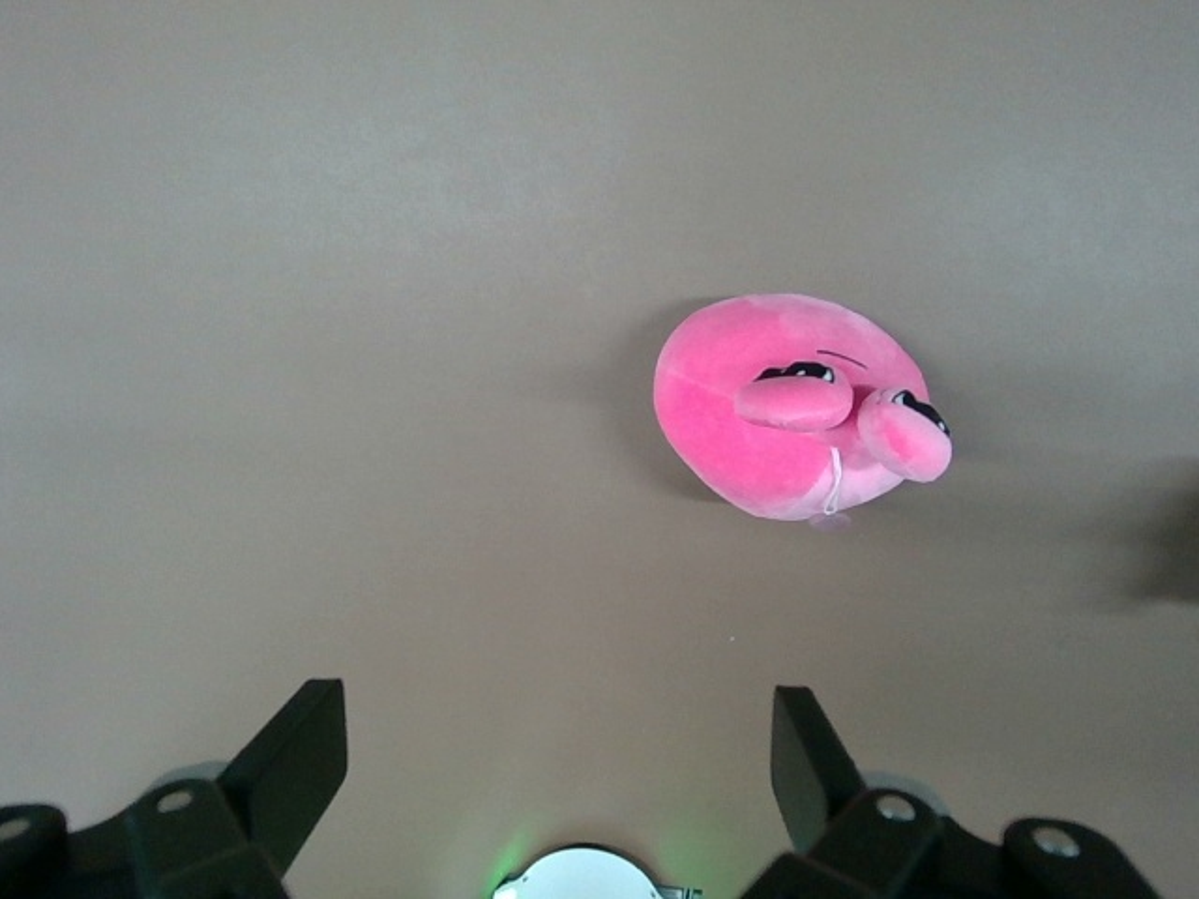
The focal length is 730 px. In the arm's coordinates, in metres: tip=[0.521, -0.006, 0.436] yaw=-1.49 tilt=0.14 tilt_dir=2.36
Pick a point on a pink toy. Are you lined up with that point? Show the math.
Pink toy: at (789, 401)
Where the gripper would land: (649, 438)
Offset right in the picture ≈ 0.083 m
Offset up in the picture ≈ 0.049 m
Picture right, in the arm's axes = (cos(yaw), sin(yaw)) = (cos(-1.49), sin(-1.49)) = (0.081, -0.997)
Picture up, in the arm's axes = (-sin(yaw), cos(yaw)) = (0.997, 0.081)
Move = offset right × picture right + offset up × picture up = 0.083 × (0.081, -0.997) + 0.049 × (0.997, 0.081) = (0.056, -0.079) m
New position = tip + move = (0.521, -0.006) + (0.056, -0.079) = (0.577, -0.085) m
Length of the move = √(0.056² + (-0.079)²) = 0.097 m
Lined up (within 0.02 m)? 0.097 ≥ 0.02, so no
